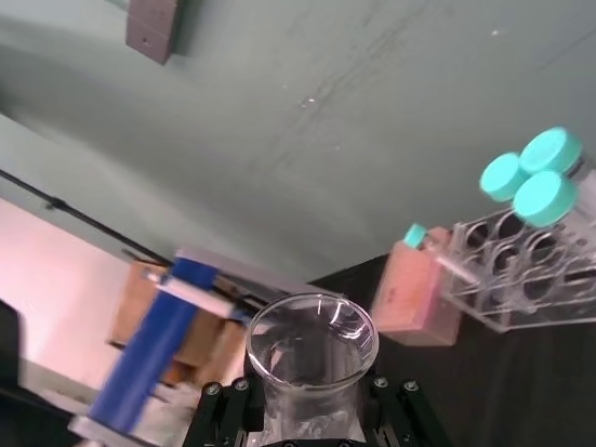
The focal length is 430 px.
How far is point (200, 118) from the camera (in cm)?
106.4
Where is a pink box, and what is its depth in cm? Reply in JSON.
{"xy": [410, 313], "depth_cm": 43.3}
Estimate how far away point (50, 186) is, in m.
1.997
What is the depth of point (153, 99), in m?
1.078
